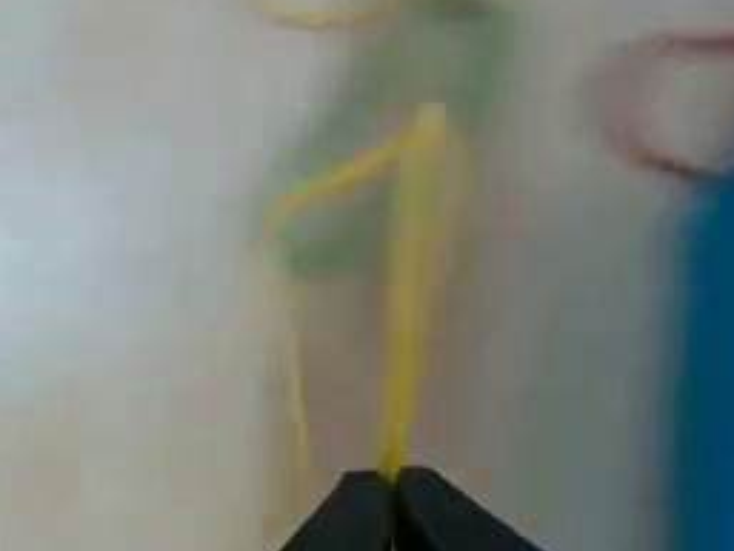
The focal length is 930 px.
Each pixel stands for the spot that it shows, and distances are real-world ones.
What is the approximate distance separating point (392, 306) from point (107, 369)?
7.0cm

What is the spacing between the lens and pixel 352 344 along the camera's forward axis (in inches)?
8.75

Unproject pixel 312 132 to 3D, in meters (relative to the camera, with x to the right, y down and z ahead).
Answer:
(-0.013, -0.034, 0.223)

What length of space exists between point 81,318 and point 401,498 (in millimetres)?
142

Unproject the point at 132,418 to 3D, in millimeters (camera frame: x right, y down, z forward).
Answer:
(-57, 35, 219)

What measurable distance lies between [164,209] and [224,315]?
0.029 meters

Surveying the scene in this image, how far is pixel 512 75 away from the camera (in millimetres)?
226

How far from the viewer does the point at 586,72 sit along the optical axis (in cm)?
22.7

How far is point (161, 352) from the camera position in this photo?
0.721 feet

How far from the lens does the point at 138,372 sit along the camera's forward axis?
21.9 cm

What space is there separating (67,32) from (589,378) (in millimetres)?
150

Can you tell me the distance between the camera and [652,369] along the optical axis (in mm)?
226

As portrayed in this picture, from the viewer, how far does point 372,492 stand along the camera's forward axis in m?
0.097

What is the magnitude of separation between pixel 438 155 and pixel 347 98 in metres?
0.026

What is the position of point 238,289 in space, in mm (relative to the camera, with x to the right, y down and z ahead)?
(-31, 4, 221)

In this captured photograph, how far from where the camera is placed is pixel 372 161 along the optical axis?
0.224 m

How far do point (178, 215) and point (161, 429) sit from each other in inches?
2.03

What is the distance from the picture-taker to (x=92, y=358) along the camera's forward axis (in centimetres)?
21.9
